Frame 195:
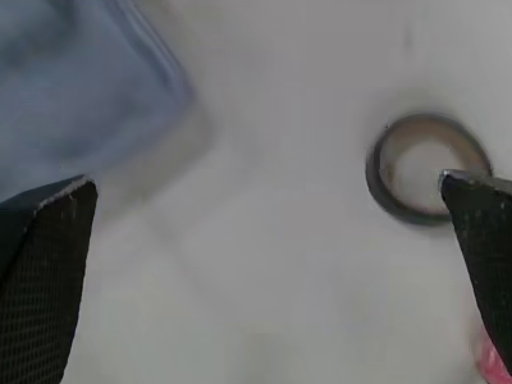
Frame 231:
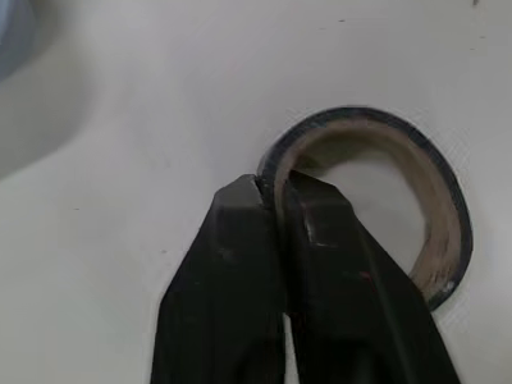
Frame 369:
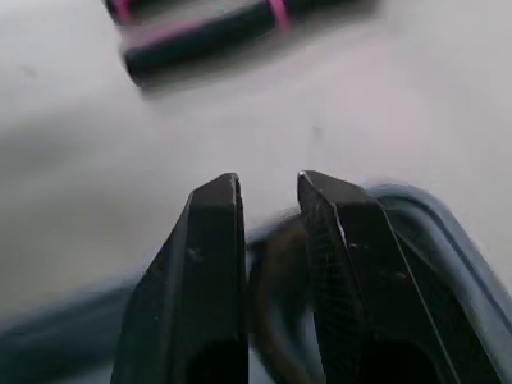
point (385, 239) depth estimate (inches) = 2.9
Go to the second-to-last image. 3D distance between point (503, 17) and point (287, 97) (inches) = 2.0
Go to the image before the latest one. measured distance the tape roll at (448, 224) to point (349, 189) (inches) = 0.8
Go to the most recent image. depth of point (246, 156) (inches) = 6.2
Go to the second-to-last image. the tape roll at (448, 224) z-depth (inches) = 4.0
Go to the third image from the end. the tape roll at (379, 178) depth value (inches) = 8.0
